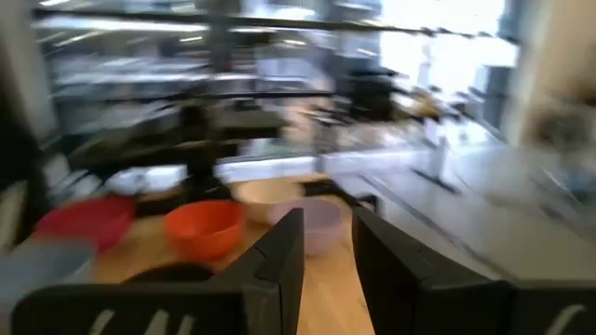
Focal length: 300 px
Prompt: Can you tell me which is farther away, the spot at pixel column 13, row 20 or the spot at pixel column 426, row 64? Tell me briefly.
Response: The spot at pixel column 426, row 64 is further.

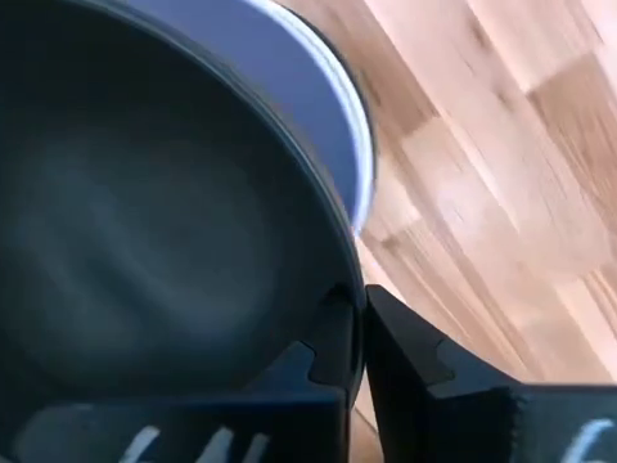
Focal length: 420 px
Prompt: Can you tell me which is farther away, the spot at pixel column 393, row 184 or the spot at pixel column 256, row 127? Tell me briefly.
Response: The spot at pixel column 393, row 184 is further.

